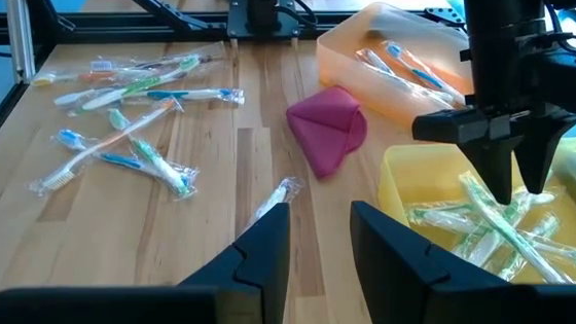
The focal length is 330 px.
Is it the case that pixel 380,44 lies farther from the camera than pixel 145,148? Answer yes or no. yes
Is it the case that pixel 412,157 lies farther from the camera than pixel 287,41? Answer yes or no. no
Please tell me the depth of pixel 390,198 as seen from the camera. ~337mm
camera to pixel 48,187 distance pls ~387mm
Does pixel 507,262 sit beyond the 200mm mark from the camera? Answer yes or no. yes
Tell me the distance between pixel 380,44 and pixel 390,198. ~349mm
